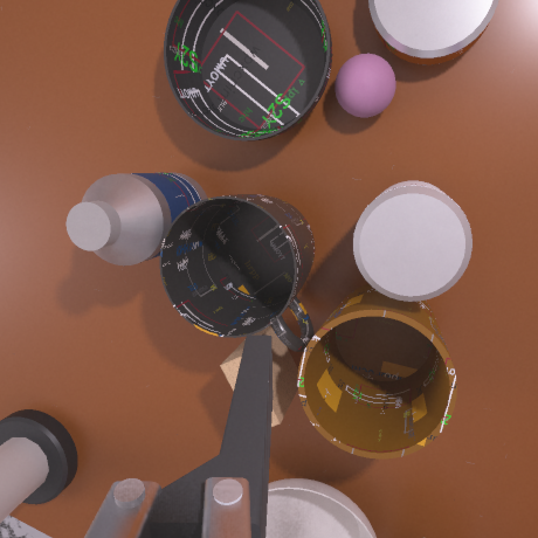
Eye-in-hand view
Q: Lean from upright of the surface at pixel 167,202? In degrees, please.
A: 0°
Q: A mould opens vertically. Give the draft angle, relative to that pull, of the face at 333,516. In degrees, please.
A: 90°
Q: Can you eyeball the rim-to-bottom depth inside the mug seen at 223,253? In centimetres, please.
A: 9.5 cm
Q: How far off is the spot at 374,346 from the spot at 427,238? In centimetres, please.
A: 15.7 cm
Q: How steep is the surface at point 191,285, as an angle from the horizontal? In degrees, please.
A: 88°
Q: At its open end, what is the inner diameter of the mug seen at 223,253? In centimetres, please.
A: 9.1 cm
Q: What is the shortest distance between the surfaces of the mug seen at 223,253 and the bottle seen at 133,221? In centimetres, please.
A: 0.4 cm
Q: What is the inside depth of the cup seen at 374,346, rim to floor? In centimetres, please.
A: 10.7 cm
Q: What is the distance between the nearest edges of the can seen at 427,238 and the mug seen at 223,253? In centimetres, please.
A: 3.9 cm
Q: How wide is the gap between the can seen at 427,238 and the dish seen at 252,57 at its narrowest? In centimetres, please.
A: 7.6 cm
